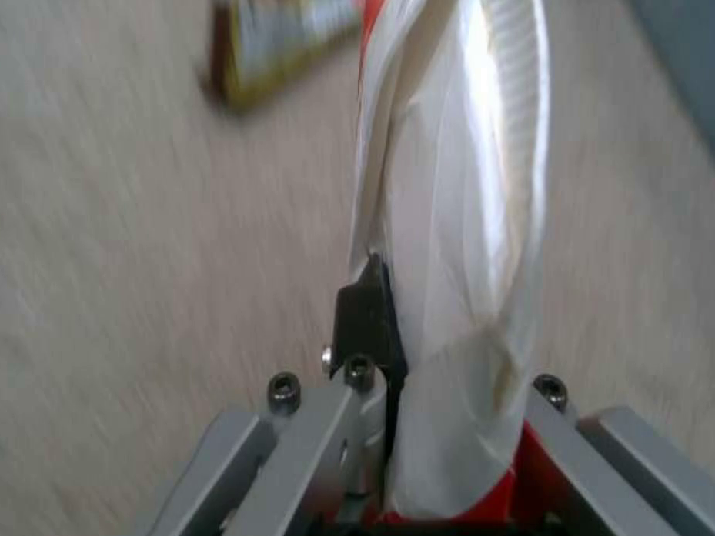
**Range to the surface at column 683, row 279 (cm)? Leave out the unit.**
28.6

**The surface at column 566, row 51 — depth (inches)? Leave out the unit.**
16.2

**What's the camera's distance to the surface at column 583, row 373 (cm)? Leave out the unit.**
22.0

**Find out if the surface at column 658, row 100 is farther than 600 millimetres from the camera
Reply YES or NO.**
NO.

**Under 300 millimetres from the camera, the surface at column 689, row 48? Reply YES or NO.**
NO.

